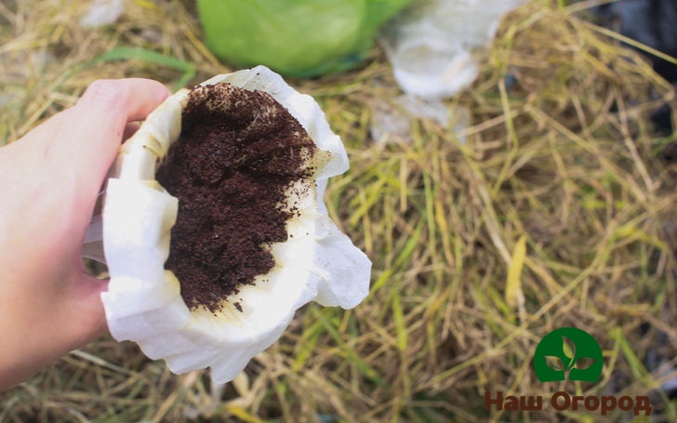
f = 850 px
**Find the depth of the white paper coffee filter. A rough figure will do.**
33 cm

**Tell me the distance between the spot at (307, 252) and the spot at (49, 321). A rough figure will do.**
10 cm

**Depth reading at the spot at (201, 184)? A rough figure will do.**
33 cm

